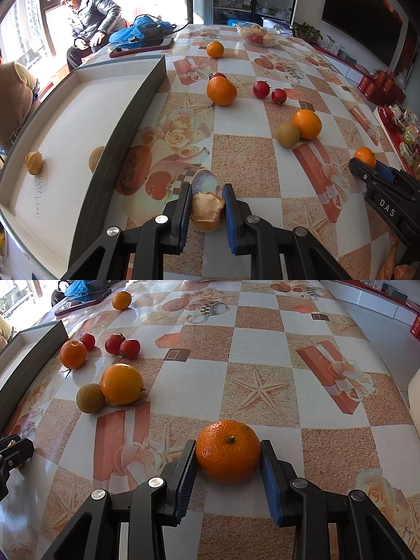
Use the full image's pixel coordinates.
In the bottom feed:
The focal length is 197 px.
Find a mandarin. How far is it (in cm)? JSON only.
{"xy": [228, 451], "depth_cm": 9.6}
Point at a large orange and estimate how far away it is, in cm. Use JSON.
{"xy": [122, 384], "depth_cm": 13.3}
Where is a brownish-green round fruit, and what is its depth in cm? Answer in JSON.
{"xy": [91, 398], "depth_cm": 13.1}
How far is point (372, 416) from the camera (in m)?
0.137
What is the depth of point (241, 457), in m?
0.095
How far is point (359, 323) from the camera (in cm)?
137.1
